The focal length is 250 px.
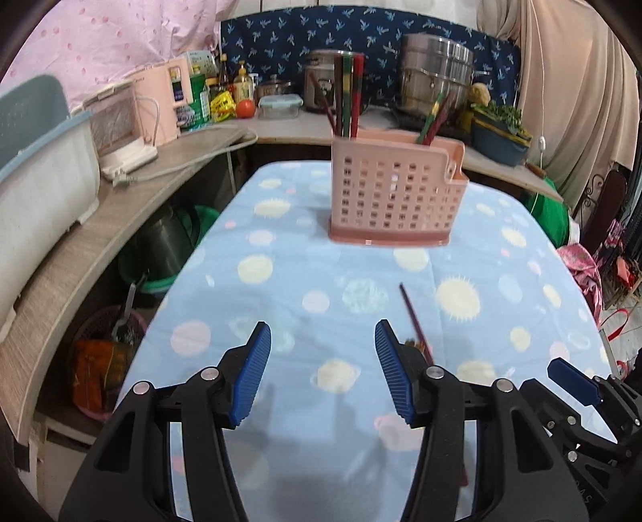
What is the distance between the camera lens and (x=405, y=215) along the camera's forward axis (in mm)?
308

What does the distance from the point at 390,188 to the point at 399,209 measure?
33 mm

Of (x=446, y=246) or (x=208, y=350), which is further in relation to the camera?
(x=446, y=246)

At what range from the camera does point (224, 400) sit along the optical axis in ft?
0.216

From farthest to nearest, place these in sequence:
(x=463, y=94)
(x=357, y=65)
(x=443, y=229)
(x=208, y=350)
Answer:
(x=463, y=94)
(x=443, y=229)
(x=208, y=350)
(x=357, y=65)

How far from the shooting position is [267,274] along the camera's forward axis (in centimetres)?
29.5

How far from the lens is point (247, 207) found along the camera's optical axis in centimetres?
40.6

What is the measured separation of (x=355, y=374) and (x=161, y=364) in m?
0.198

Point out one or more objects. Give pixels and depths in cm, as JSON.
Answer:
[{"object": "chopstick", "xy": [414, 321], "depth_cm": 25.0}]

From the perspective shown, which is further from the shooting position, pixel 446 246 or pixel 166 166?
pixel 166 166

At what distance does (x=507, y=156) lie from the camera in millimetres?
586

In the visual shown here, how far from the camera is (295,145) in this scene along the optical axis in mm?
631

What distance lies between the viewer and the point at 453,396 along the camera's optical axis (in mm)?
61

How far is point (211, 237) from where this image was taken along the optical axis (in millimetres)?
345

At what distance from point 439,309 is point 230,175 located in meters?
0.646

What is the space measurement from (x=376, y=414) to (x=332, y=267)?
181 millimetres

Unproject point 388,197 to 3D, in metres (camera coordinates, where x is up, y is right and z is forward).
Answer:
(0.077, 0.082, 0.290)

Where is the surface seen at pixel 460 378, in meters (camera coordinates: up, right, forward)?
(-0.118, 0.139, 0.198)
